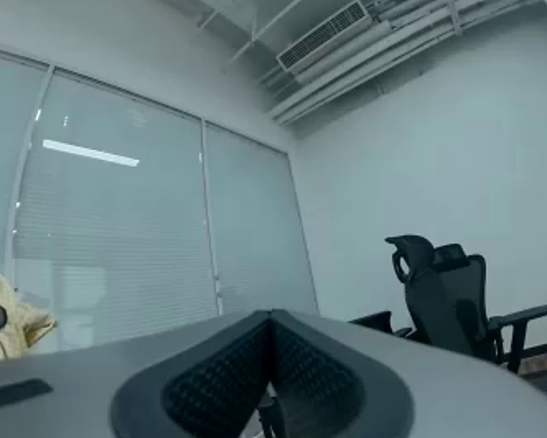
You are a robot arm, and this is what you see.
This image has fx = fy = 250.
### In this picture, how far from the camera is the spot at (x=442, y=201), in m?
1.872m

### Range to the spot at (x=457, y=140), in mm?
1804mm

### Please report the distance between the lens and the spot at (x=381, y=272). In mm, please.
2143mm

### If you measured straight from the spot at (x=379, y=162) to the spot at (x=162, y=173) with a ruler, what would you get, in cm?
193.9cm

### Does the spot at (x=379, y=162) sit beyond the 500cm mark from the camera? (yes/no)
no

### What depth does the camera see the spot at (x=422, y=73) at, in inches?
79.6in

